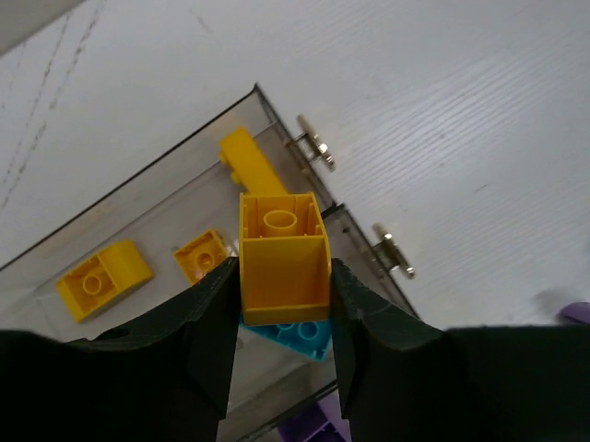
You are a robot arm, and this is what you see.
Need depth of pixel x=174, y=64 from the camera.
A) 4.7 cm B) 14.8 cm C) 8.3 cm D) 26.4 cm
D)
How far away does pixel x=32, y=53 sit from the point where this was shot?
A) 59.9 cm B) 12.4 cm C) 27.3 cm D) 5.7 cm
C)
Next: pixel x=319, y=282 or pixel x=133, y=341, which is closer to the camera?
A) pixel x=319, y=282 B) pixel x=133, y=341
B)
What depth would a depth sensor at the camera report for pixel x=536, y=180?
A) 24.2 cm B) 84.6 cm C) 45.2 cm D) 158.3 cm
A)
Depth to pixel x=496, y=133, please.
A) 49.1 cm B) 24.5 cm C) 98.6 cm
B)
Quick one: depth of pixel x=48, y=267?
A) 26.0 cm B) 48.6 cm
A)
Pixel x=133, y=341 to pixel x=32, y=53, how far?
A) 45.0 cm B) 65.5 cm C) 21.3 cm D) 30.9 cm
D)
Please compute the straight-line distance between pixel x=536, y=180 and pixel x=319, y=282.
A) 103.0 cm B) 33.9 cm C) 59.1 cm D) 19.5 cm
D)
